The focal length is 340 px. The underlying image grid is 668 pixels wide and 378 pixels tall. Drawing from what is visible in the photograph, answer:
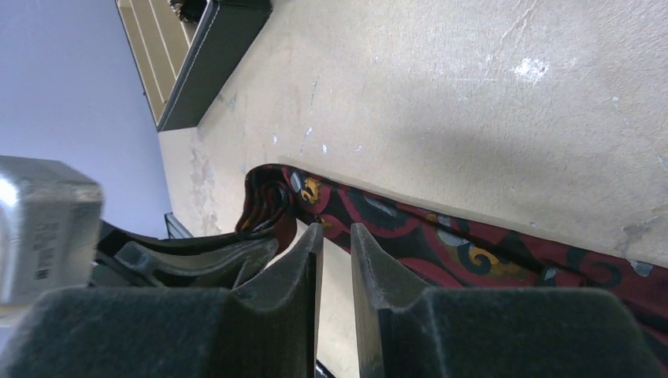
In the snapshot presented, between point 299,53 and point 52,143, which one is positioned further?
point 52,143

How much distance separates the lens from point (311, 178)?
265mm

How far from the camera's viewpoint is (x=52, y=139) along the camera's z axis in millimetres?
538

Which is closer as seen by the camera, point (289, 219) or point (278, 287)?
point (278, 287)

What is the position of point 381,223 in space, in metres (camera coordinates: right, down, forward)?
(0.026, 0.018, 0.214)

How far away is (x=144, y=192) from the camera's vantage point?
652mm

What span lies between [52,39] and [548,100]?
656mm

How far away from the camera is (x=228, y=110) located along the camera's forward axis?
37.2 cm

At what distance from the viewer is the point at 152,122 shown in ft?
2.03

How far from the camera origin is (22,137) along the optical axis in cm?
51.5

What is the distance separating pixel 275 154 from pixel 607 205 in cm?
25.3

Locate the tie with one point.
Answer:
(441, 244)

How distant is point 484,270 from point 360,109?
0.12 metres

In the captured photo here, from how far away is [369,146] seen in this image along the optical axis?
0.23 meters

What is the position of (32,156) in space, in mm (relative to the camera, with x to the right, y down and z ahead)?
(-483, -61, 530)

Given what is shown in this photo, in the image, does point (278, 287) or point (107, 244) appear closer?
point (278, 287)

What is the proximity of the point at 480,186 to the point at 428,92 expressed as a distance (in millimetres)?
57

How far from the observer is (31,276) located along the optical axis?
4.58 inches
